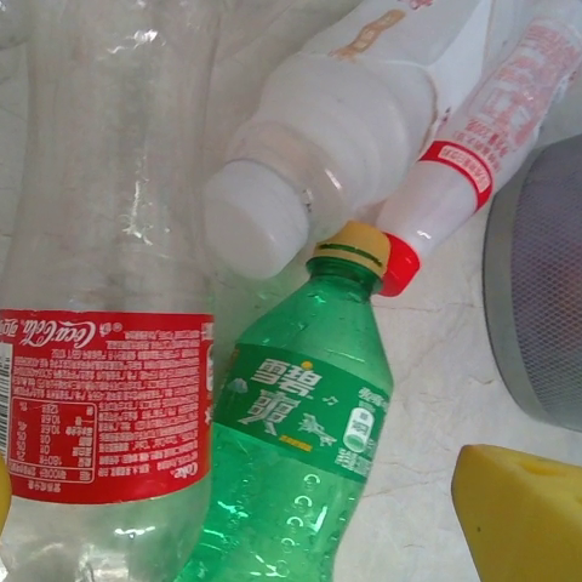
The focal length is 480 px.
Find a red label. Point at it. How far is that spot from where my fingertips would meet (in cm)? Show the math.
Where the fingertips would meet: pixel (229, 472), depth ≈ 9.3 cm
Red label: pixel (102, 417), depth ≈ 11.2 cm
Forward = object depth - fingertip depth = 11.2 - 9.3 = 1.9 cm
Right of the fingertips ≈ -3.0 cm
Down from the fingertips ≈ -0.6 cm
Straight-line distance = sqrt(forward^2 + right^2 + down^2) = sqrt(1.9^2 + (-3.0)^2 + (-0.6)^2) = 3.6 cm
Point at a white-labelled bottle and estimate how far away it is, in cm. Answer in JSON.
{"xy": [352, 108], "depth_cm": 16.1}
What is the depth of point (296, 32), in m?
0.228
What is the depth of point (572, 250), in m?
0.272
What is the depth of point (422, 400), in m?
0.273
